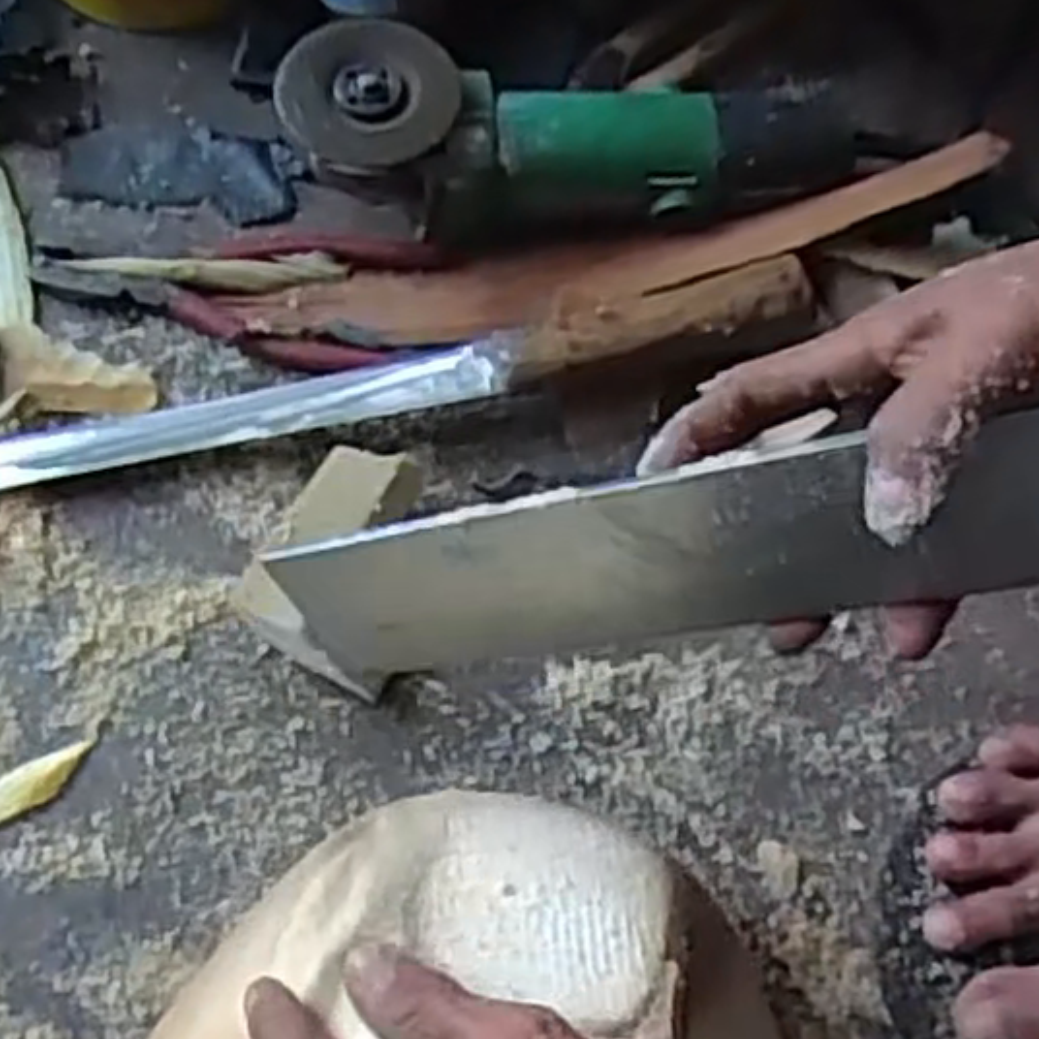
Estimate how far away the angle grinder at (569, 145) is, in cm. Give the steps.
Opposite edges: (271, 85), (849, 174)
Real size ≈ 27.7 cm
Size in pixels = √((849 - 271)² + (174 - 85)²) = 585 px
Focal length ≈ 1350 px
Depth = focal length × real size / size in pixels = 1350 × 27.7 / 585 = 63.9 cm
